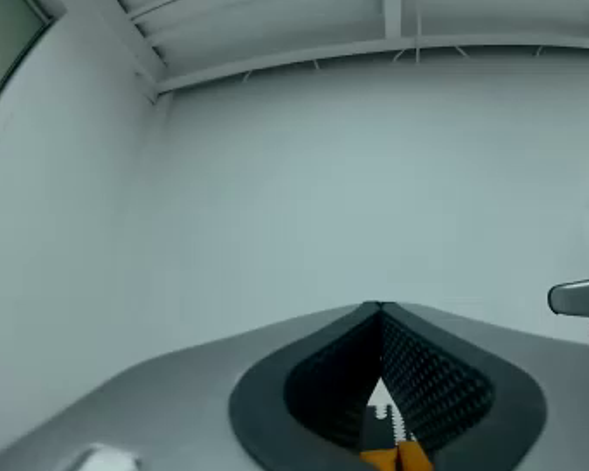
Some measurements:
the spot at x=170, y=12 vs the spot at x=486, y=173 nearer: The spot at x=486, y=173
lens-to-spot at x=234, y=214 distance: 1.5 m
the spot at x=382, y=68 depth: 1.4 m
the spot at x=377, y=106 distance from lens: 1.4 m
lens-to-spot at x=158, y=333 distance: 1.5 m
